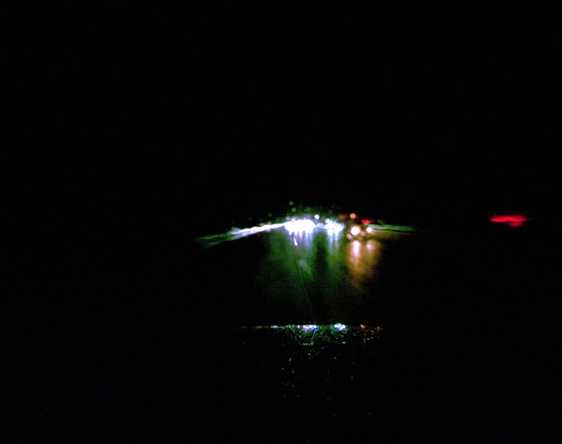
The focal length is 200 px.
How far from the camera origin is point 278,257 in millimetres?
9366

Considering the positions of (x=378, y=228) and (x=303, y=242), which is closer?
(x=303, y=242)

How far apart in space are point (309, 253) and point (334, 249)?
212 cm

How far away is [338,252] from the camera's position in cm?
1056

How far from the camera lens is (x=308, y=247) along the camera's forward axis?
12.9 m

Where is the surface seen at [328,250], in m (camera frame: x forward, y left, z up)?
(11.44, -2.70, -1.50)

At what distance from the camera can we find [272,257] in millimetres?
9383

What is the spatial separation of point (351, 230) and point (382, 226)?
37.2ft

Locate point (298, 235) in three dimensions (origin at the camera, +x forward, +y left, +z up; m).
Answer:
(24.26, -2.00, -1.39)

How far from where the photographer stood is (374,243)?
14.1m

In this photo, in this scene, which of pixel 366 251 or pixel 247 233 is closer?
pixel 366 251

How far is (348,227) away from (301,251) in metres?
10.6

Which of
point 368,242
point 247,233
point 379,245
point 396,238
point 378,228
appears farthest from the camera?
point 378,228

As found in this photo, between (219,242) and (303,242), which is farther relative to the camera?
(303,242)

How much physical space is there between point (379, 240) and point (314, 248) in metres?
7.30

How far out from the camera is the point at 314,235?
23.8m

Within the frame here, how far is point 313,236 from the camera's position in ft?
70.4

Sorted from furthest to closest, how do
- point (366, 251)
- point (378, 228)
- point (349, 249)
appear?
point (378, 228) > point (349, 249) > point (366, 251)

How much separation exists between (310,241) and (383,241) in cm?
551

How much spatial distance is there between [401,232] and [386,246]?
12.6m

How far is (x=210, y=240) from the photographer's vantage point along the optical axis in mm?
10573

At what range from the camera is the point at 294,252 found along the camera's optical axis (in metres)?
10.7

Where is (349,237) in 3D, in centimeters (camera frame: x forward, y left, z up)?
(1940, -666, -132)
